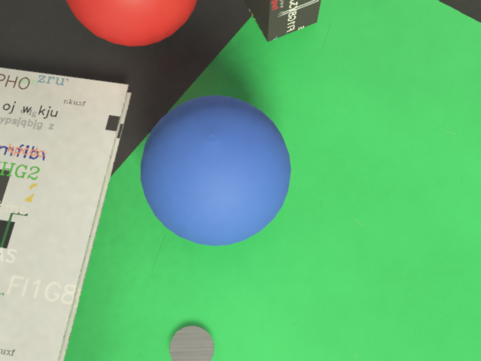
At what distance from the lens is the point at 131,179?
0.991ft

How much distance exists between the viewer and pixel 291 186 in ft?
0.985

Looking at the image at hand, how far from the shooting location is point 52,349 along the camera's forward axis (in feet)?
0.860

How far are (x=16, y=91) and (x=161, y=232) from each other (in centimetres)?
10.7

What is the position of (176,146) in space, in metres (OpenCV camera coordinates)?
(-0.025, -0.014, 0.239)

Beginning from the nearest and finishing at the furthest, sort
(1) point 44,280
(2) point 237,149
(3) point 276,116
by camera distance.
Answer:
(2) point 237,149, (1) point 44,280, (3) point 276,116

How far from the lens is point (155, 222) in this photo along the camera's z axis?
0.294 meters

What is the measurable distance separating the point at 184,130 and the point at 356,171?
10.4 centimetres

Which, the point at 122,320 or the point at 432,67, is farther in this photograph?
the point at 432,67

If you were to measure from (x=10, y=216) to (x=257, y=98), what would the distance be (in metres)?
0.138

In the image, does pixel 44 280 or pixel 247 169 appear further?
pixel 44 280

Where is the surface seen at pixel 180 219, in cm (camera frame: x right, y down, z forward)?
(-2.4, 1.6, 24.4)

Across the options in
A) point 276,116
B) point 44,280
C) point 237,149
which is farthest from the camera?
point 276,116

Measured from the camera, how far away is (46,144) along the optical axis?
29.9 cm

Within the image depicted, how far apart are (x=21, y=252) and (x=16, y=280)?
0.013 metres

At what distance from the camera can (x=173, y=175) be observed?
0.238 metres

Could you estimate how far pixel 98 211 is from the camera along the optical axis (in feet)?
0.966

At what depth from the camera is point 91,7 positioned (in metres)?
0.286

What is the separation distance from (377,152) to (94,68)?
158mm

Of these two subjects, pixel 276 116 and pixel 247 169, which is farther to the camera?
pixel 276 116

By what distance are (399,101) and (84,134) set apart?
165 mm

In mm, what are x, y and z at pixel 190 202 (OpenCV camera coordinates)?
(-20, 9, 238)

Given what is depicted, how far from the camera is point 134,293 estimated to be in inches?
11.05
